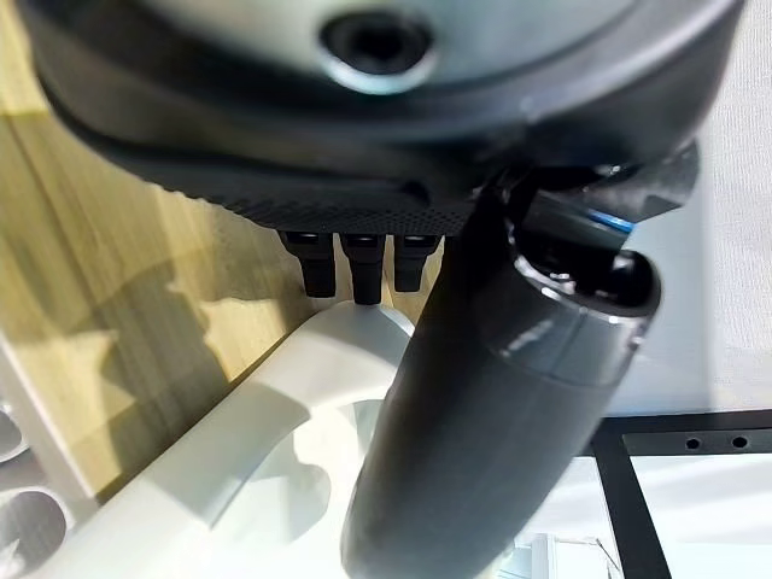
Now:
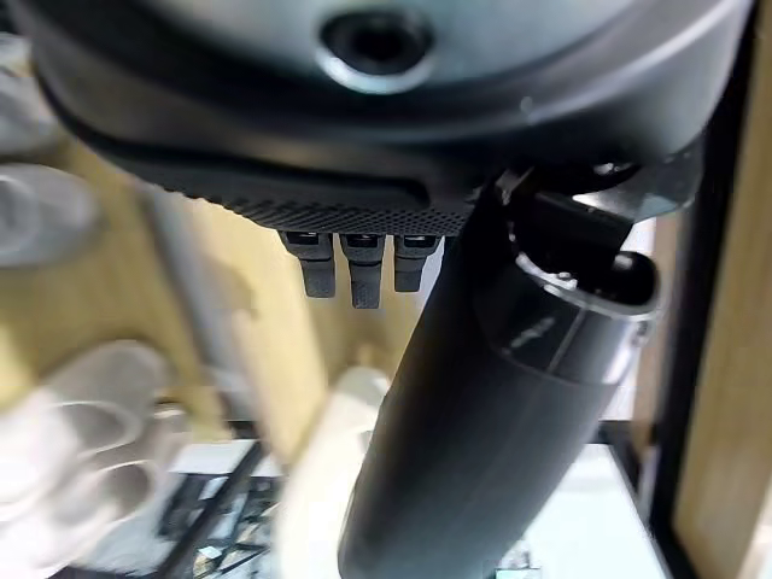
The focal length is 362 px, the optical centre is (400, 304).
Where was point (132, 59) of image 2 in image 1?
on the gripper
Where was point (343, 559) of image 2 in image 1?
on the gripper
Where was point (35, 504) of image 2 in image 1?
out of view
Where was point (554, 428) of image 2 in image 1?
on the gripper
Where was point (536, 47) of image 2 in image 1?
on the gripper
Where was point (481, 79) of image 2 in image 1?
on the gripper
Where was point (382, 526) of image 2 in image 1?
on the gripper
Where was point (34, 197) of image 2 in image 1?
out of view
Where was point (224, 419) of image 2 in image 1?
hidden
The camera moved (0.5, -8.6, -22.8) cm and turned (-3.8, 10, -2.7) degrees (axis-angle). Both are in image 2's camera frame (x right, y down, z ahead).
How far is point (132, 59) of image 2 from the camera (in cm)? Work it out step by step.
In image 1: it moves with the camera, so can't triangulate
Depth by eye ≈ 4.1 cm
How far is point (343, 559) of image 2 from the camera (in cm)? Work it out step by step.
In image 1: it moves with the camera, so can't triangulate
Depth by eye ≈ 8.1 cm
